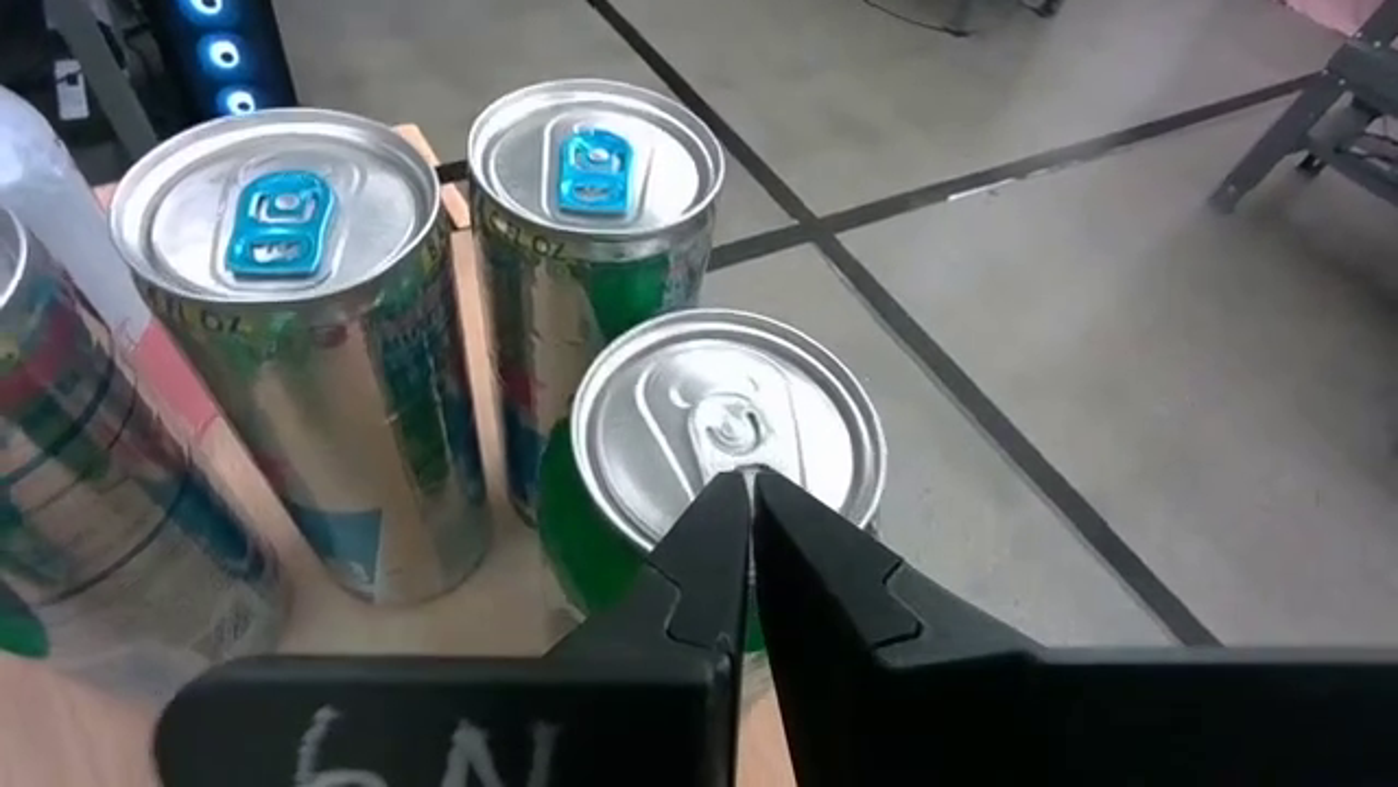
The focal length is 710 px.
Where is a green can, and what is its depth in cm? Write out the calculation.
Pixel: (715, 394)
Edge pixels: (543, 490), (863, 393)
Span in pixels = sqrt((863 - 543)^2 + (490 - 393)^2) = 334 px
Real span ≈ 6.0 cm
Depth = focal length * real span / span in pixels = 710 * 6.0 / 334 = 12.8 cm
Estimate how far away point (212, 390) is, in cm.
13.4
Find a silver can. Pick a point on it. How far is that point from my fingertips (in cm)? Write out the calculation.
Where the fingertips would meet: pixel (764, 508), depth ≈ 10.9 cm
Silver can: pixel (278, 221), depth ≈ 12.2 cm
Forward = object depth - fingertip depth = 12.2 - 10.9 = 1.3 cm
Right of the fingertips ≈ -8.3 cm
Down from the fingertips ≈ -4.7 cm
Distance = sqrt(forward^2 + right^2 + down^2) = sqrt(1.3^2 + (-8.3)^2 + (-4.7)^2) = 9.6 cm
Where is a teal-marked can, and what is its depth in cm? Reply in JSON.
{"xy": [143, 591], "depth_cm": 14.7}
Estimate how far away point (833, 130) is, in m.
2.170
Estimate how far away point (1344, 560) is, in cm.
146.7
